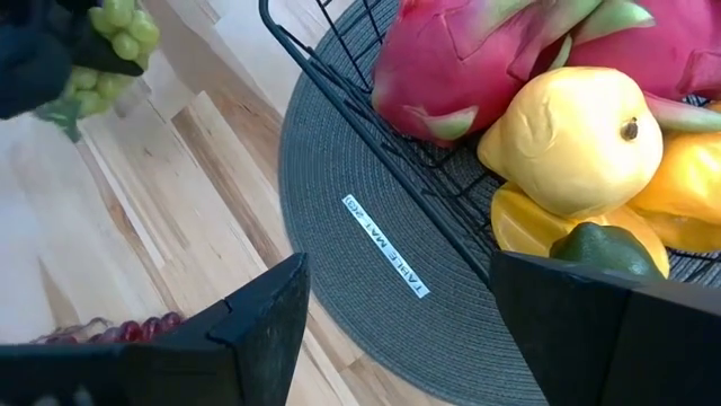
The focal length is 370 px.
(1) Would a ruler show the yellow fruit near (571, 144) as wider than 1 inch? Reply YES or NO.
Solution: YES
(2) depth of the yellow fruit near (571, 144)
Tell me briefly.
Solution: It's roughly 6.5 inches from the lens.
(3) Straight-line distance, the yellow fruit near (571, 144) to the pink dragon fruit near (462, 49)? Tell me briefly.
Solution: Roughly 2.9 inches.
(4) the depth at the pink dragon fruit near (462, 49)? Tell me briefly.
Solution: It's roughly 7.4 inches from the lens.
